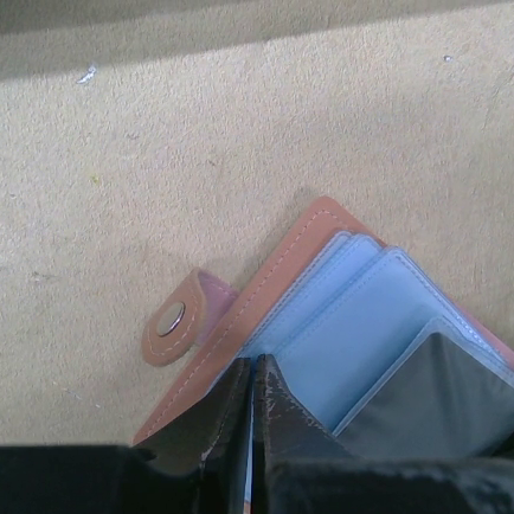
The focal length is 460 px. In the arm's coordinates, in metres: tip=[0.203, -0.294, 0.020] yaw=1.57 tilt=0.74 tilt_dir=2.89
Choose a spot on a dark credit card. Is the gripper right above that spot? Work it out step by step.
Dark credit card: pixel (441, 403)
Where the gripper would land: (248, 358)
Offset right in the picture: about 0.063 m
Offset up in the picture: about -0.014 m
Picture right, in the arm's axes = (cos(yaw), sin(yaw)) = (cos(1.57), sin(1.57)) = (0.001, 1.000)
Picture up, in the arm's axes = (-sin(yaw), cos(yaw)) = (-1.000, 0.001)
Move = offset right * picture right + offset up * picture up = 0.063 * (0.001, 1.000) + (-0.014) * (-1.000, 0.001) = (0.014, 0.063) m
Goal = tip + move = (0.203, -0.294) + (0.014, 0.063) = (0.217, -0.231) m
Length of the move = sqrt(0.014^2 + 0.063^2) = 0.065 m
Lined up (within 0.02 m)? 0.065 >= 0.02, so no
